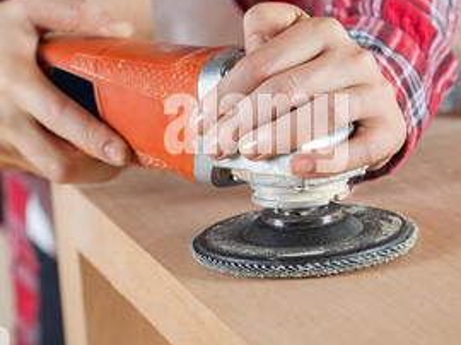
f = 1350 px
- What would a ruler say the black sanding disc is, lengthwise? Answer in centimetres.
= 12.3
